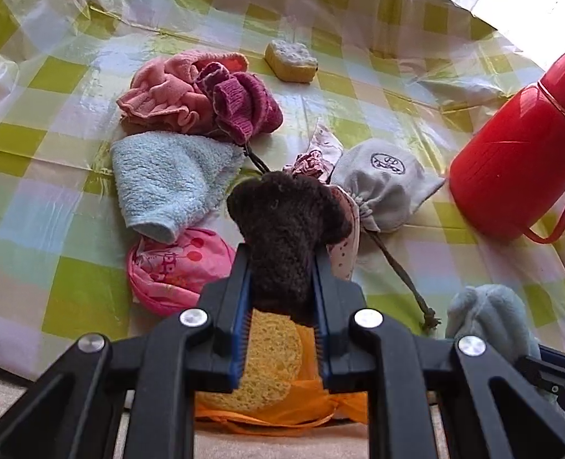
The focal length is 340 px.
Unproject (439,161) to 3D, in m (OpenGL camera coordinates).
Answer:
(0.207, 0.083, -0.409)

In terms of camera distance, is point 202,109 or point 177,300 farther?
point 202,109

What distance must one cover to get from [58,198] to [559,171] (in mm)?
452

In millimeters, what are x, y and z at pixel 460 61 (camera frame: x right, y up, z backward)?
(334, 297, -516)

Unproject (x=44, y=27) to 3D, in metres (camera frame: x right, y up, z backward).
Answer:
(-0.271, 0.211, -0.264)

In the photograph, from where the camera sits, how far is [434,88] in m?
0.514

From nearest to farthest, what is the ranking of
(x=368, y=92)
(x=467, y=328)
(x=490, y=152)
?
(x=467, y=328) → (x=490, y=152) → (x=368, y=92)

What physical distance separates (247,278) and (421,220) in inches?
10.75

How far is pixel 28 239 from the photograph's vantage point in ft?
0.624

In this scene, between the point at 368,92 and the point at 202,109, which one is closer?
the point at 202,109

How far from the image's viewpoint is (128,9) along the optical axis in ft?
1.154

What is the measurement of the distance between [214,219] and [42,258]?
5.14 inches

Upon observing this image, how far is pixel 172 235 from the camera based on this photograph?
0.195 m

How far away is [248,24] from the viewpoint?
0.438 metres

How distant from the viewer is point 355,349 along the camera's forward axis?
0.076 metres

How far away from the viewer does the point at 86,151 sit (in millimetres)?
244

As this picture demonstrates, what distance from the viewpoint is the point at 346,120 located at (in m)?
0.388

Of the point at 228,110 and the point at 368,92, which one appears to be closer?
the point at 228,110

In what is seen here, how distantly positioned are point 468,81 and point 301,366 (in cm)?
53.8

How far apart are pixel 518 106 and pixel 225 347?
0.370 metres

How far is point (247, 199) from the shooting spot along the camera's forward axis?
123 millimetres

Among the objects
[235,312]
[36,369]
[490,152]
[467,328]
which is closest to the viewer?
[235,312]

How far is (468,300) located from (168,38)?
0.426 meters
